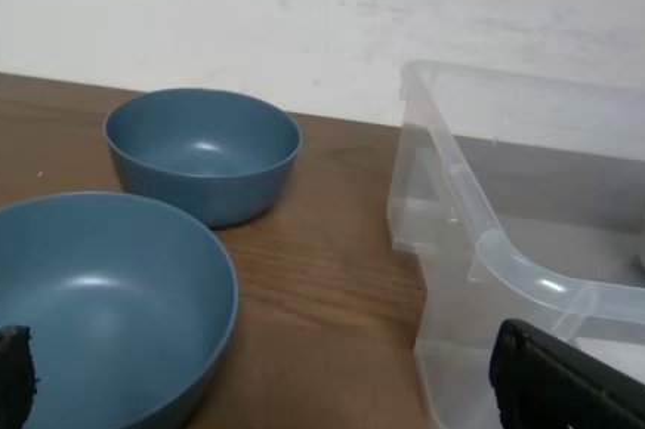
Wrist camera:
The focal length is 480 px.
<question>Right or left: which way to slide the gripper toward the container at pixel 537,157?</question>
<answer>right</answer>
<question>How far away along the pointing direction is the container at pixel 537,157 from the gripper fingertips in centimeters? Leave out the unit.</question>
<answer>31.0</answer>
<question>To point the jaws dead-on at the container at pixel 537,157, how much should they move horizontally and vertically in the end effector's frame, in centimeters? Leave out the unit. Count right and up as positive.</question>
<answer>[24.7, -9.4]</answer>
